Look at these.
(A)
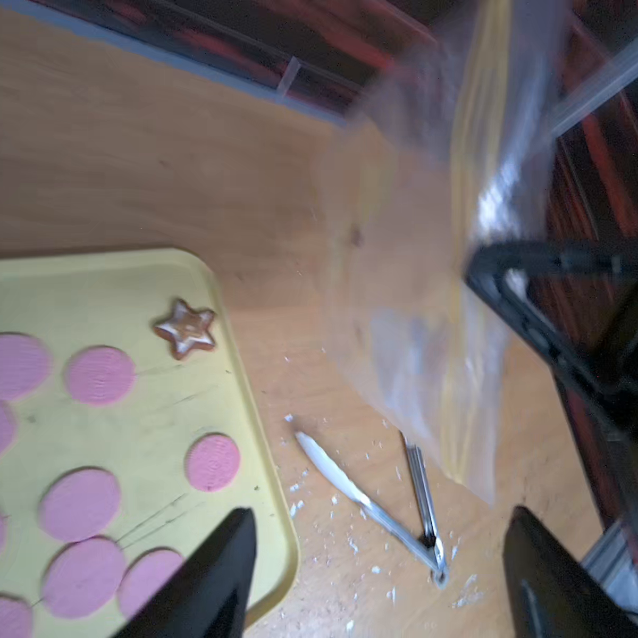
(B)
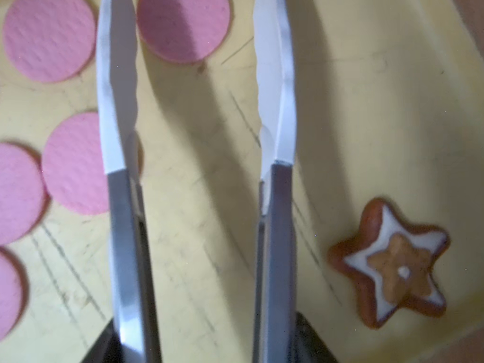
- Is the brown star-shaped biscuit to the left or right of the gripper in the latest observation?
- right
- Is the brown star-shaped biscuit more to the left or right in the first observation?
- left
